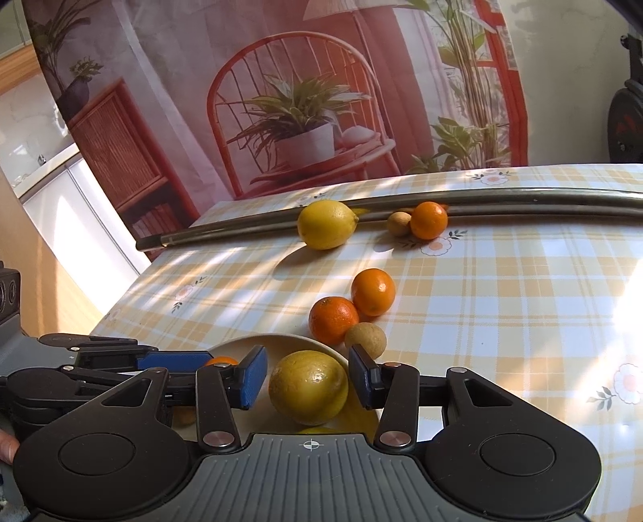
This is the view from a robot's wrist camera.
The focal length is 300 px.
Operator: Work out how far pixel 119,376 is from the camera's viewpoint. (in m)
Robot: 0.135 m
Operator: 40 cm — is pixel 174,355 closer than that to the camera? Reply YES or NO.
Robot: YES
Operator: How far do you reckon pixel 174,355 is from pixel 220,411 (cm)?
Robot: 15.2 cm
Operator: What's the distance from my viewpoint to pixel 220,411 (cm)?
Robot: 6.7 cm
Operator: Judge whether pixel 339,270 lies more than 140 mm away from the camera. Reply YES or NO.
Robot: YES
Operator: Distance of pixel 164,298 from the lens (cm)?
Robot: 39.2 cm
